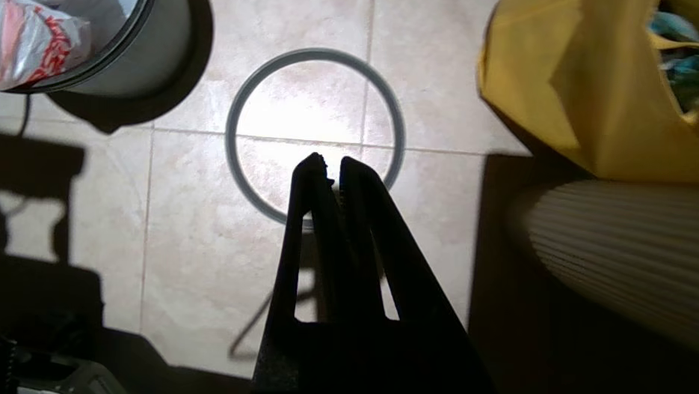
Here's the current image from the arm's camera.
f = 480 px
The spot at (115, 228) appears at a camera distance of 67.6 cm.
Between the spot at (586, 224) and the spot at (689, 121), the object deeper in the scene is the spot at (586, 224).
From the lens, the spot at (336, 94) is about 69.6 cm away.
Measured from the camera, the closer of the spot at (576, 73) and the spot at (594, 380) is the spot at (576, 73).
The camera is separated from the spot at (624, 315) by 54.7 cm.
